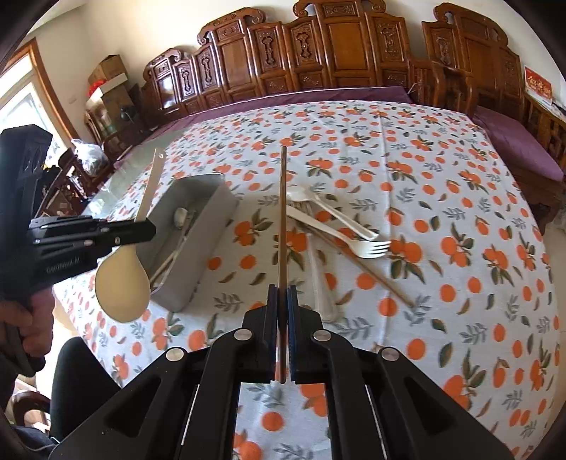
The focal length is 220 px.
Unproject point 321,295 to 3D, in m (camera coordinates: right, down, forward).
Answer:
(0.041, 0.059, 0.219)

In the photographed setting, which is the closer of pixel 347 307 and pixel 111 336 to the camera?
pixel 347 307

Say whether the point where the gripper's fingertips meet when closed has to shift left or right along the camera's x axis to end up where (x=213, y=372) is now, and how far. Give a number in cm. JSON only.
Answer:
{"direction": "left", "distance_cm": 2.2}

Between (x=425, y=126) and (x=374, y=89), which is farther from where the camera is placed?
(x=374, y=89)

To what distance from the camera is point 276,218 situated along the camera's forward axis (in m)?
0.30

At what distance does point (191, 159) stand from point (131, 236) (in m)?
0.44

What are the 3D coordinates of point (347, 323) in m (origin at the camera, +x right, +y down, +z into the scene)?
(0.064, 0.083, 0.195)

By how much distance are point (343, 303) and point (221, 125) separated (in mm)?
669

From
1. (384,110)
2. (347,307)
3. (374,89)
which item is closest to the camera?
(347,307)

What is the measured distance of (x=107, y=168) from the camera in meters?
1.38

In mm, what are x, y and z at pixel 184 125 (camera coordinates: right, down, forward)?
(-656, -768, 1222)

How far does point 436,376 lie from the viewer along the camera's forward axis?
134 millimetres

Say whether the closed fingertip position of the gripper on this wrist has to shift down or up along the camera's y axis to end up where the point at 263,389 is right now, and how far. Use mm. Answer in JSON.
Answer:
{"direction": "down", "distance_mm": 108}

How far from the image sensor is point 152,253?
0.32 m

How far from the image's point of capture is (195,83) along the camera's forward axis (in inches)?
48.17

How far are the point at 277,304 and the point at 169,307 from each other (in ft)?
0.65

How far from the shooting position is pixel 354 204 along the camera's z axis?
28.4 cm

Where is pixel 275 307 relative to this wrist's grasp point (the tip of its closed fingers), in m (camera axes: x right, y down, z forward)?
(-0.004, -0.004, -0.030)

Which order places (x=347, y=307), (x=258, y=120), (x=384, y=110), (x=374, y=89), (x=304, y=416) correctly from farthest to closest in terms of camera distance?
(x=374, y=89) > (x=258, y=120) > (x=384, y=110) > (x=347, y=307) > (x=304, y=416)

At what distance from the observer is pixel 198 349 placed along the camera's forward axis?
21.2 centimetres

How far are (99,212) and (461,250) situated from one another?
36.03 inches

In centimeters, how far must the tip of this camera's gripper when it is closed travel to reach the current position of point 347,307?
10.5

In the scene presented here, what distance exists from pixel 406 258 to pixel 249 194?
0.840 feet

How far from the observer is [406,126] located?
1.279ft

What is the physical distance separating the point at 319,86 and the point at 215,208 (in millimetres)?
1154

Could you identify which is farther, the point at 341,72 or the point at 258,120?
the point at 341,72

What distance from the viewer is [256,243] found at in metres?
0.28
